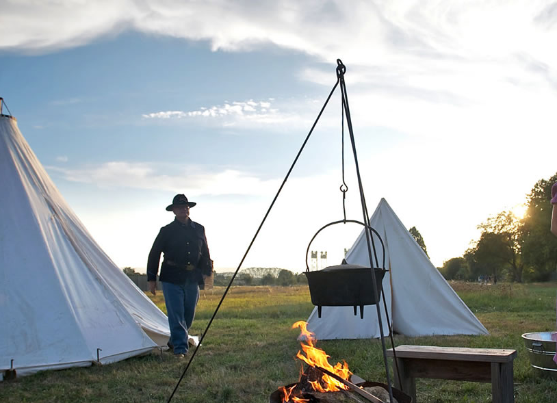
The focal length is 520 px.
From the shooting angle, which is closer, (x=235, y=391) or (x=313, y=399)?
(x=313, y=399)

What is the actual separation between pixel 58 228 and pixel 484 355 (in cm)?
473

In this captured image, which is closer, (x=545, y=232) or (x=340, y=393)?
(x=340, y=393)

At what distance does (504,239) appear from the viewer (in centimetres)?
4141

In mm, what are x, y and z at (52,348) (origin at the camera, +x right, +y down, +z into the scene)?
(-2105, 1391, 5114)

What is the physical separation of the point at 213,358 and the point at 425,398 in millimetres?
2543

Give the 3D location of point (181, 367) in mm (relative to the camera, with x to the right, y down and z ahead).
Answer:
(-922, 1611, 5140)

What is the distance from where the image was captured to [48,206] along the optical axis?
616 centimetres

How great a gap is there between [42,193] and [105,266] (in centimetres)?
109

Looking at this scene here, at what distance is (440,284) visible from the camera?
726 cm

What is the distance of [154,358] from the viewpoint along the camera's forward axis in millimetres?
5699

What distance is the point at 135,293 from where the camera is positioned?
6.71m

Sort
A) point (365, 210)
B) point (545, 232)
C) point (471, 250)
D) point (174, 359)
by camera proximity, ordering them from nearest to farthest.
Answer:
point (365, 210), point (174, 359), point (545, 232), point (471, 250)

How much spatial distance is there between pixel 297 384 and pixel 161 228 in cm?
369

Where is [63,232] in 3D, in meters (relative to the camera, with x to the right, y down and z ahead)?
(-2.37, 0.36, 6.05)

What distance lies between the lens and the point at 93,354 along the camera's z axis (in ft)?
17.1

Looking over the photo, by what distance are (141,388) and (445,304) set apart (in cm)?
445

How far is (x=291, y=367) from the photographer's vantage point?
16.2 feet

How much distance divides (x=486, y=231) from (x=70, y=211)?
4079cm

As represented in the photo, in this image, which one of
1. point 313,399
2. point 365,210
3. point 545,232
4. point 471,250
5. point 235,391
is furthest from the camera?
point 471,250

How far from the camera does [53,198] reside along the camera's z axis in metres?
6.33

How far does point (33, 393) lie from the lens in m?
4.35

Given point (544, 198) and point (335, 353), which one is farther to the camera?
point (544, 198)
